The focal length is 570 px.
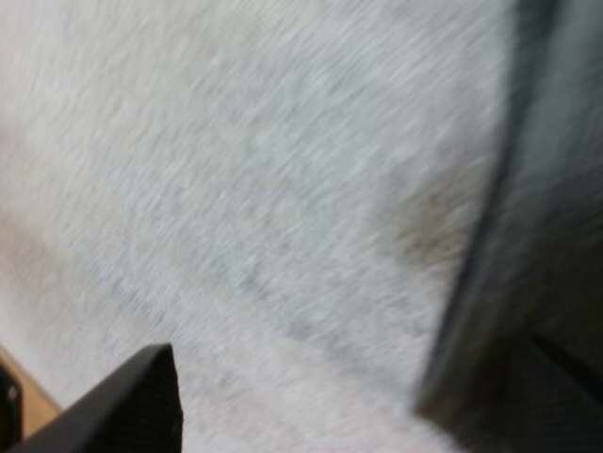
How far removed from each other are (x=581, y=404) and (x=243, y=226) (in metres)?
0.149

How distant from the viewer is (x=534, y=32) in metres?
0.138

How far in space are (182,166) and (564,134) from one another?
0.144 metres

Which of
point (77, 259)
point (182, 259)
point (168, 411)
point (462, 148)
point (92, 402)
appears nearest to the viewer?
point (92, 402)

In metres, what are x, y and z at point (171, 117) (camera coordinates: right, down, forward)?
(-0.054, -0.046, 0.227)

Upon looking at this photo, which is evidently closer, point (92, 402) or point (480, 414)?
point (92, 402)

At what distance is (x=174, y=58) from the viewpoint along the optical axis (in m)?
0.217

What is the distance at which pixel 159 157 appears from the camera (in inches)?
9.30

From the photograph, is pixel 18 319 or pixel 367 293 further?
pixel 18 319

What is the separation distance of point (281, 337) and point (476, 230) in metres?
0.091

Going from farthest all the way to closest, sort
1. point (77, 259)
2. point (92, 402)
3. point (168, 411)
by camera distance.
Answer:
1. point (77, 259)
2. point (168, 411)
3. point (92, 402)

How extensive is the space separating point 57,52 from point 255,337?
0.525 ft

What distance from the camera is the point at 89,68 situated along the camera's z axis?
25.2cm

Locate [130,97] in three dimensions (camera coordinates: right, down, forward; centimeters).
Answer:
(-7.4, -5.7, 23.9)

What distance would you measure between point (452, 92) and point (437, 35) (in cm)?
1.6

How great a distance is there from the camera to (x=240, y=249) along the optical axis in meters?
0.220

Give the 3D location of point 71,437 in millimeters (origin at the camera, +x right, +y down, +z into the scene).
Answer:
(-29, 25, 72)

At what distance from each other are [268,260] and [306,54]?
74 mm

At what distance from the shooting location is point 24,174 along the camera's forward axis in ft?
1.018

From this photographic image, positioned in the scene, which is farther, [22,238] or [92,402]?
[22,238]

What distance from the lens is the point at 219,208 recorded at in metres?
0.221

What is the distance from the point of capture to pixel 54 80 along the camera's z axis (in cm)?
27.1

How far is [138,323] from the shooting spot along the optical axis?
0.276m
